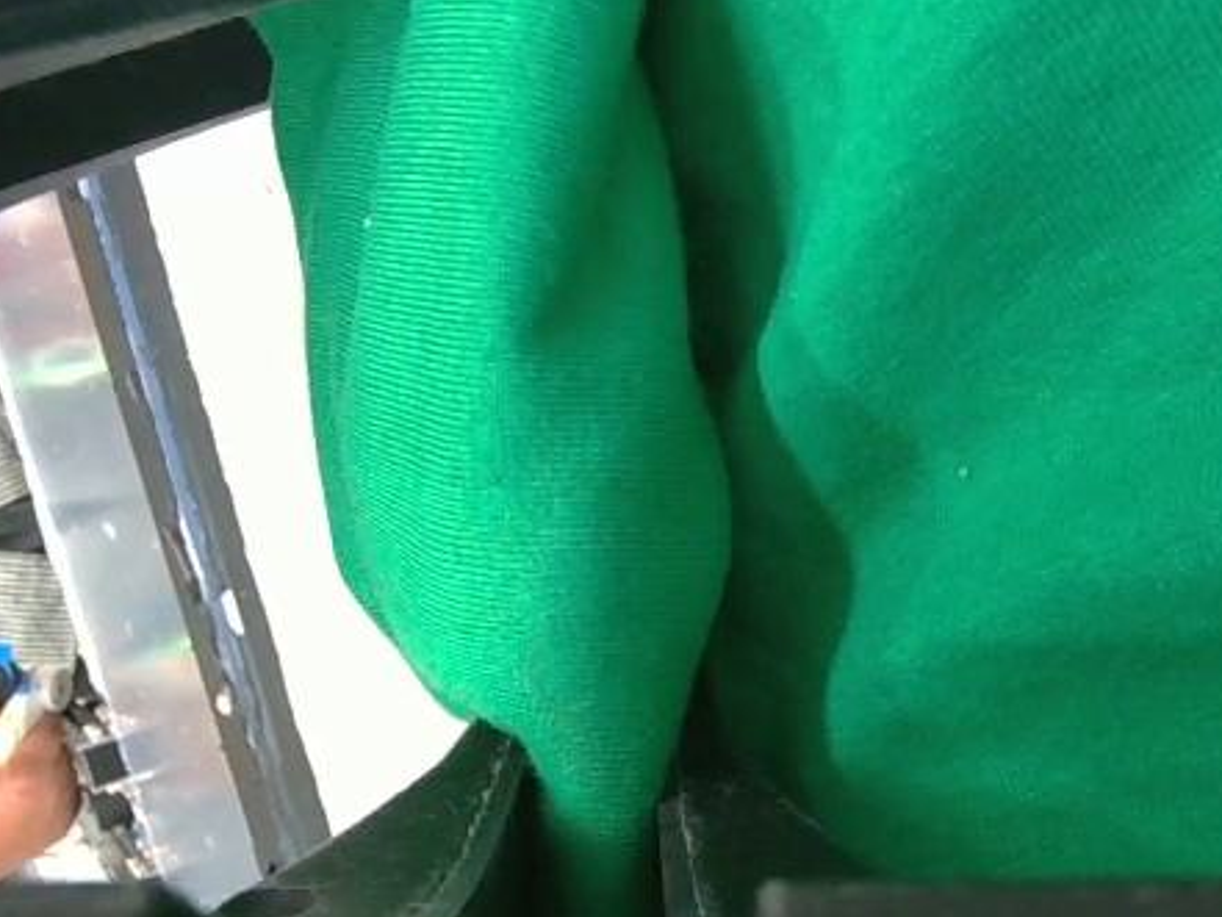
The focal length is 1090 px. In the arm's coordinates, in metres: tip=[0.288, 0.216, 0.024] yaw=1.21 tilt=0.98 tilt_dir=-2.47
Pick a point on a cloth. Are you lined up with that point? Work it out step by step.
Cloth: at (1076, 228)
Spot straight below the gripper: (688, 663)
Gap right in the picture ≈ 0.055 m
Gap up in the picture ≈ 0.067 m
Picture right, in the arm's axes = (cos(yaw), sin(yaw)) = (cos(1.21), sin(1.21)) = (0.353, 0.936)
Picture up, in the arm's axes = (-sin(yaw), cos(yaw)) = (-0.936, 0.353)
Move = gap right × picture right + gap up × picture up = 0.055 × (0.353, 0.936) + 0.067 × (-0.936, 0.353) = (-0.043, 0.075) m
New position = tip + move = (0.288, 0.216) + (-0.043, 0.075) = (0.245, 0.291) m
Length of the move = √((-0.043)² + 0.075²) = 0.086 m
Lined up (within 0.02 m)? 0.086 ≥ 0.02, so no
